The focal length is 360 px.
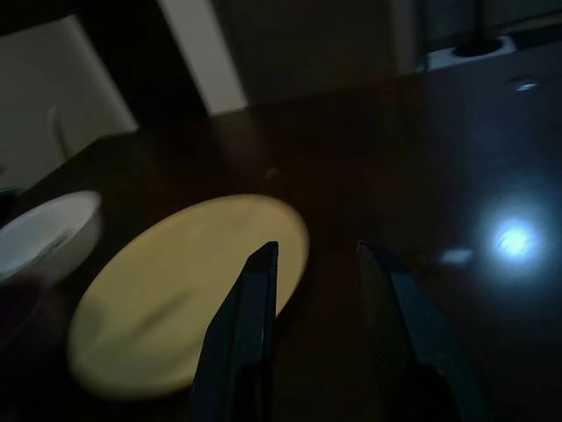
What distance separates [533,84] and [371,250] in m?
0.428

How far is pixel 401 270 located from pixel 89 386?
0.863ft

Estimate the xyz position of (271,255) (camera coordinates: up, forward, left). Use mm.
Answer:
(-14, 95, 2)

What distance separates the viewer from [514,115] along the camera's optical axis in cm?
36.8

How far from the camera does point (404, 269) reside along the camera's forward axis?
86mm

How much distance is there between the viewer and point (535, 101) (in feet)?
1.229

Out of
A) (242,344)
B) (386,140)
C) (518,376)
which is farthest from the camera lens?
(386,140)

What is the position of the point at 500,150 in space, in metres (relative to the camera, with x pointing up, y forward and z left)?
(0.050, 0.330, -0.207)

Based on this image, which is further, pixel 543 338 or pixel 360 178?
pixel 360 178

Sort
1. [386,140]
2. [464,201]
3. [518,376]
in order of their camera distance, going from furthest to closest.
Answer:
[386,140]
[464,201]
[518,376]

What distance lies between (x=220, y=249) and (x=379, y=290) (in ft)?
0.841

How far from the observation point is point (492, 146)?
0.339 meters

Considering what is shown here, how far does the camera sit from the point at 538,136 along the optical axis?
1.074 ft

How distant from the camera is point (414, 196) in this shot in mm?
319

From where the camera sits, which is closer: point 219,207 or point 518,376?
point 518,376

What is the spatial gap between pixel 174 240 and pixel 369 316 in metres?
0.296

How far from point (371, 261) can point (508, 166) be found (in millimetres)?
282

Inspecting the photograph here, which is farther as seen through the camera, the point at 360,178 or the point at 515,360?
the point at 360,178

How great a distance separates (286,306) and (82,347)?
16.0 cm

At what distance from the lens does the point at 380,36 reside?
90.0 cm

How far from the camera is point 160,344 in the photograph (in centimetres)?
26.0

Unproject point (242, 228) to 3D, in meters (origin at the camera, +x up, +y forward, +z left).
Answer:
(-0.023, 0.340, 0.036)

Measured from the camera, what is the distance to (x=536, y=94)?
385mm
